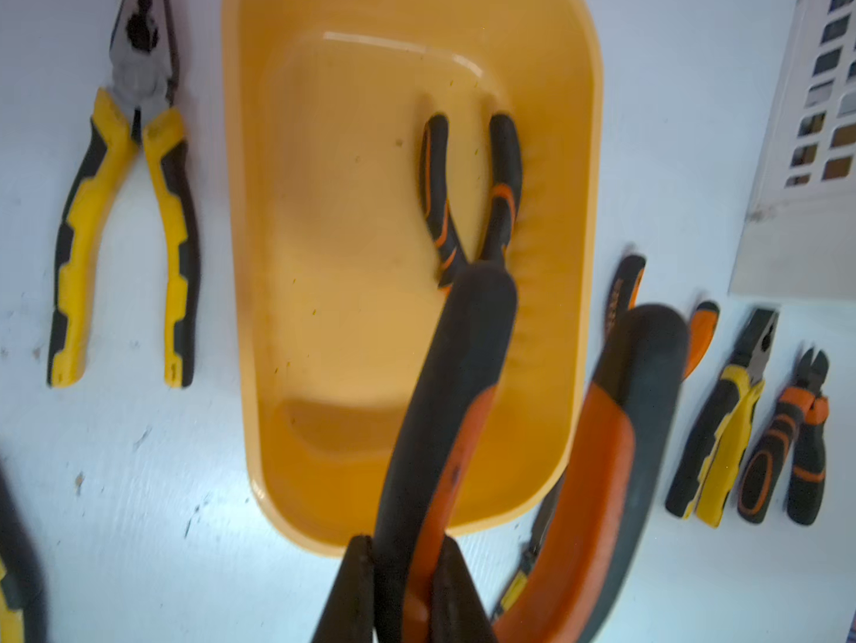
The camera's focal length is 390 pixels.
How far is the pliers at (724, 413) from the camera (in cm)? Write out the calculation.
True size: about 4.2 cm
Edge pixels: (703, 405), (752, 423)
Apparent size = sqrt((752 - 703)^2 + (423 - 405)^2) = 52 px
Distance from the camera = focal length * true size / apparent size = 390 * 4.2 / 52 = 31.5 cm
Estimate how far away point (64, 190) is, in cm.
17.8
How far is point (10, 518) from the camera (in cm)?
18.3
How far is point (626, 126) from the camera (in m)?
0.266
